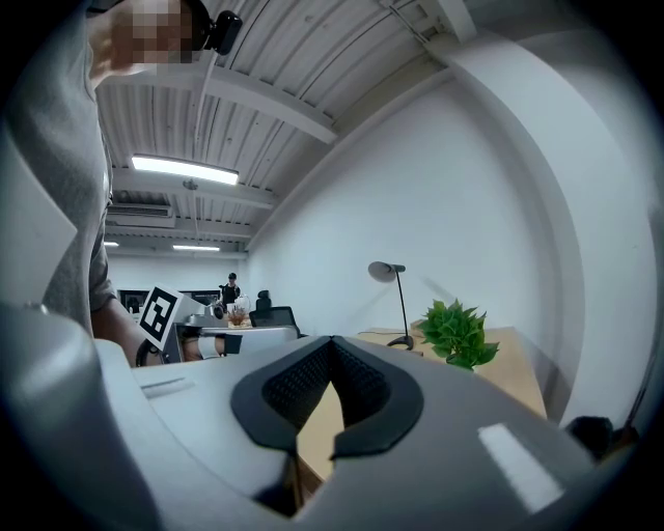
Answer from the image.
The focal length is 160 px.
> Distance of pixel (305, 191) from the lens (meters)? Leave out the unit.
2.007
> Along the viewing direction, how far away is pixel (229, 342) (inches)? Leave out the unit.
5.1
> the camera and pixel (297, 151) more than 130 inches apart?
No.
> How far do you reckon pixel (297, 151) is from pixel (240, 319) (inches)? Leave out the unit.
85.4
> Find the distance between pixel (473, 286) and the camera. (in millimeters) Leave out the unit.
700
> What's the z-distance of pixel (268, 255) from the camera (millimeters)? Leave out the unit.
3008
